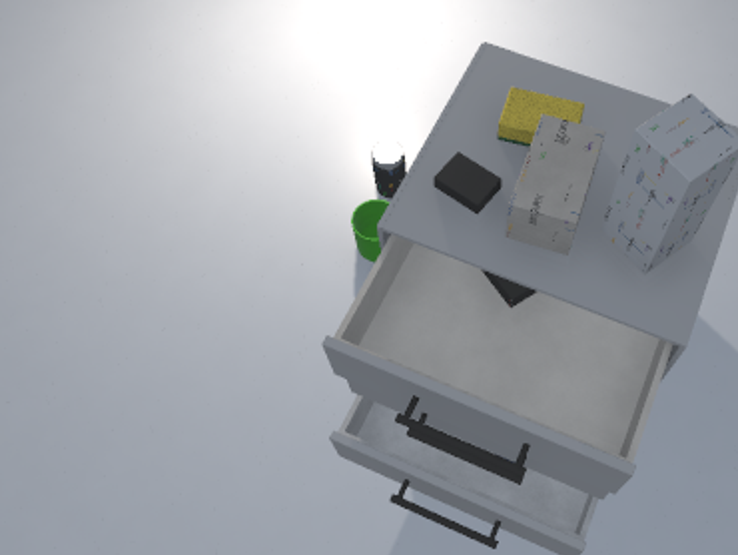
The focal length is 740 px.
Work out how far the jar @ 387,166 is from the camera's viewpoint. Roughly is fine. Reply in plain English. It's 1328 mm away.
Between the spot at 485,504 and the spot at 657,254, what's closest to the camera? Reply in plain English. The spot at 657,254 is in front.
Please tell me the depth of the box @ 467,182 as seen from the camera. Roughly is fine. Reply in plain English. That's 874 mm.
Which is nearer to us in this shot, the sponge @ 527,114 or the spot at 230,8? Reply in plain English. The sponge @ 527,114, I think.
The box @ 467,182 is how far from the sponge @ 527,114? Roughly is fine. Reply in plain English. About 119 mm, straight-line.
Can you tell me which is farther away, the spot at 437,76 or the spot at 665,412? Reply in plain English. The spot at 437,76 is farther.
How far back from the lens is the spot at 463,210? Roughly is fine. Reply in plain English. Close to 881 mm.
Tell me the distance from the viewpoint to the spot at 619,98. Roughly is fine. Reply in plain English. Its depth is about 936 mm.
